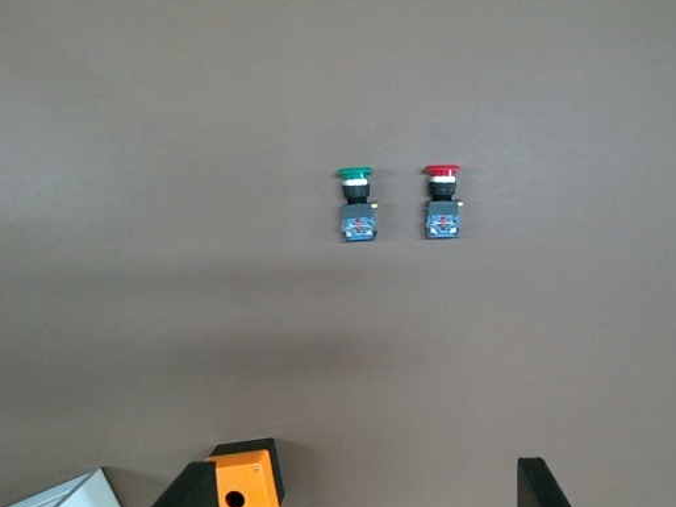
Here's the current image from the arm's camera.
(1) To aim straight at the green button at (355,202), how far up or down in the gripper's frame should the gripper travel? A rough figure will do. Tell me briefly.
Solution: Shift 101 millimetres up to line up.
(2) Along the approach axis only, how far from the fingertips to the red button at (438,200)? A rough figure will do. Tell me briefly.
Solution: Something like 401 millimetres.
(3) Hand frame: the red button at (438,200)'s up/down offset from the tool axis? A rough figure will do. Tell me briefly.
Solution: 102 millimetres up.
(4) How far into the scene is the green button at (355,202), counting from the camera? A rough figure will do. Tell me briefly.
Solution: 552 millimetres or so.
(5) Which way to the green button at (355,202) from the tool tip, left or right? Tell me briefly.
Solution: Left, judging by the image.
